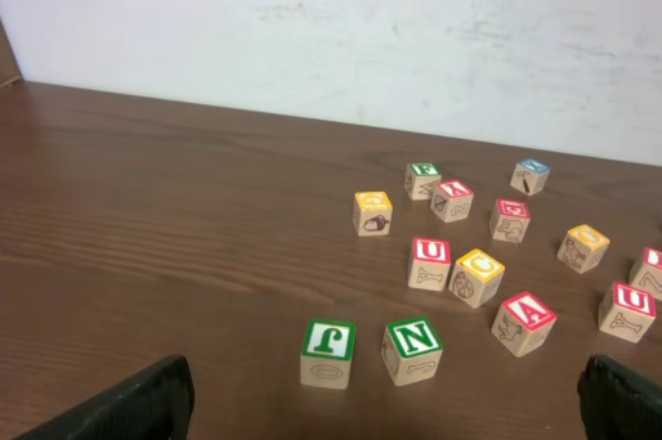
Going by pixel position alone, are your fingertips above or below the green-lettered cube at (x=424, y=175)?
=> below
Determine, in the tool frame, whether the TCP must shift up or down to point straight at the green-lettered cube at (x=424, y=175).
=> down
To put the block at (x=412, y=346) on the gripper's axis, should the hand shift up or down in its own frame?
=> down
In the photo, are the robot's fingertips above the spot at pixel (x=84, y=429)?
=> yes
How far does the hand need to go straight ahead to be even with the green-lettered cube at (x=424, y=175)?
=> 35.1 cm
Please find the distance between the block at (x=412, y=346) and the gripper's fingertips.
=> 17.0 cm
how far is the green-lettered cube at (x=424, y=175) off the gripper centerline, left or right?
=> 4.3 cm right
